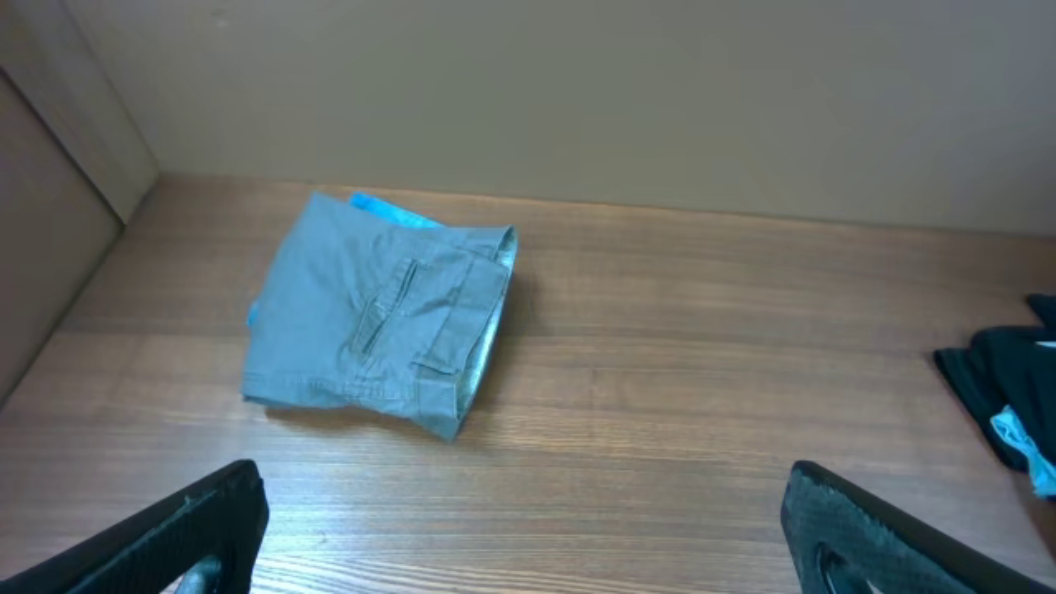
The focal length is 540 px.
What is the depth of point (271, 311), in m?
0.547
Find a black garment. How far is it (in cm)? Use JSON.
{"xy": [999, 372], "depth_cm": 63.0}
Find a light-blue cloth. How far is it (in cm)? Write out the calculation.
Pixel: (375, 311)
Endpoints: (264, 288), (493, 340)
Span in pixels = √((493 − 264)² + (340 − 288)²) = 235 px
Physical span ≈ 24.6 cm
Depth = focal length × physical span ÷ span in pixels = 540 × 24.6 ÷ 235 = 56.5 cm
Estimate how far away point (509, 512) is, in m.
0.525
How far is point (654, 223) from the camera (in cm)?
77.2
